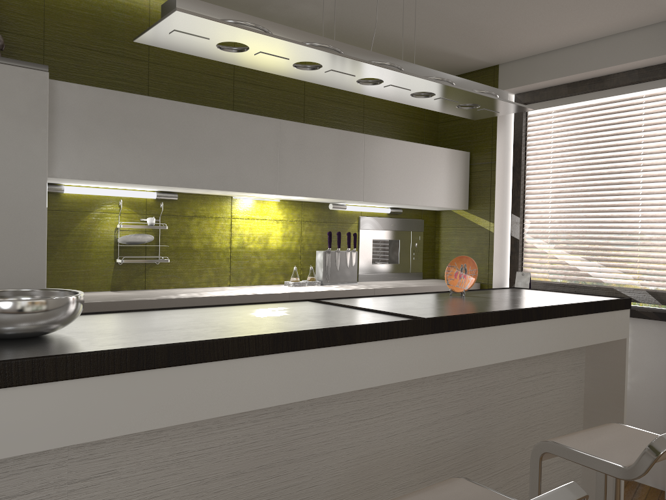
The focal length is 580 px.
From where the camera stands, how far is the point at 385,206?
13.8 feet

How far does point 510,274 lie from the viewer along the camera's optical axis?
14.0 feet

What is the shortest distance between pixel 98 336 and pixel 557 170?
3438mm

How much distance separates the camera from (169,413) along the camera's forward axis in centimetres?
136

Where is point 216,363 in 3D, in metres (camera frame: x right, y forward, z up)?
(-0.29, 1.44, -0.28)

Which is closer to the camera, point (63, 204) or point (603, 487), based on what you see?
point (603, 487)

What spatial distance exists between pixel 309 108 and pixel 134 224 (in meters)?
1.41

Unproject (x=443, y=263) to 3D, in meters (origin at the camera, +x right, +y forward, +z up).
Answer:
(0.87, 4.56, -0.11)

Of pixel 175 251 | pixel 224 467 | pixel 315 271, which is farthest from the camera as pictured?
pixel 315 271

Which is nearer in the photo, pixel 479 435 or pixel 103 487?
pixel 103 487

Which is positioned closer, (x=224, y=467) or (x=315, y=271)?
(x=224, y=467)

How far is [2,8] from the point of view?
270 cm

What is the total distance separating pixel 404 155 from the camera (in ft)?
12.8

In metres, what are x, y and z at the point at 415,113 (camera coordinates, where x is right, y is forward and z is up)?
(0.64, 4.44, 1.05)

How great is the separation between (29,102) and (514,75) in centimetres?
310

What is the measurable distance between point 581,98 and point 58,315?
3584 mm

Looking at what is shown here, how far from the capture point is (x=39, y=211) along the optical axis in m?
2.40

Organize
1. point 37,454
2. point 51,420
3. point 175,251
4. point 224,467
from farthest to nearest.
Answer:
point 175,251
point 224,467
point 37,454
point 51,420

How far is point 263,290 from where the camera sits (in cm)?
328

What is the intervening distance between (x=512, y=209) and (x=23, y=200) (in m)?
3.20

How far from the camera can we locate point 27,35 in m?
2.77

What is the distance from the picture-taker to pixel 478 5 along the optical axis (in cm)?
312

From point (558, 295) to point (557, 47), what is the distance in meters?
1.81
